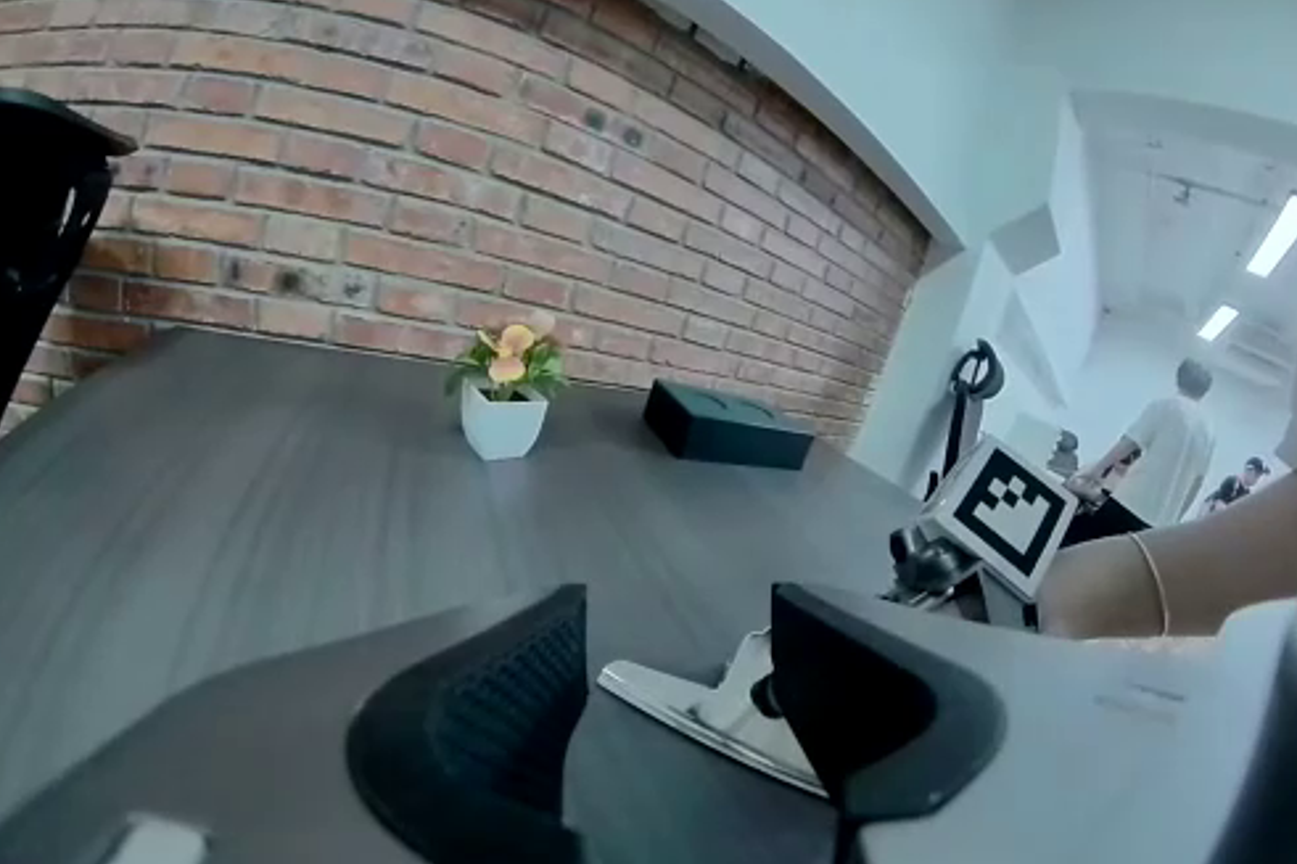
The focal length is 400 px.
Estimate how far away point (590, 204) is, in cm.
60.9
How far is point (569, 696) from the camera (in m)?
0.074
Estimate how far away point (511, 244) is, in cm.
57.0
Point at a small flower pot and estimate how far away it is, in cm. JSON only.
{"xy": [503, 432], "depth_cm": 37.2}
